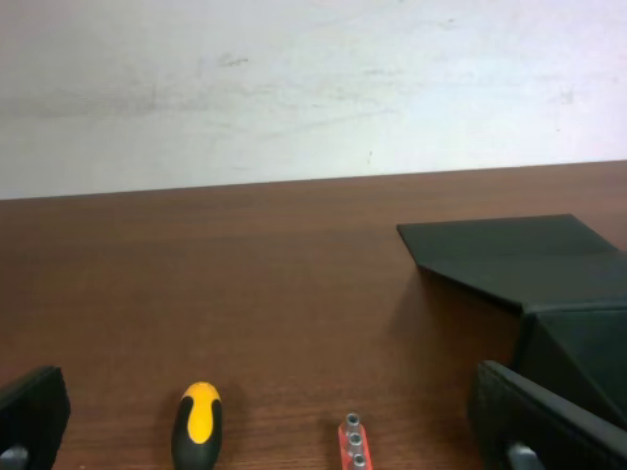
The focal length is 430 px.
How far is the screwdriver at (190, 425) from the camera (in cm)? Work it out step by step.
Real size: about 2.7 cm
Edges: (174, 425), (221, 425)
Size in pixels = 221 - 174 = 47 px
Distance = focal length * real size / size in pixels = 430 * 2.7 / 47 = 24.7 cm
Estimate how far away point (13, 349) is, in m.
0.349
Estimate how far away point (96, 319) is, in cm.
37.8
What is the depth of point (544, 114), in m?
0.588
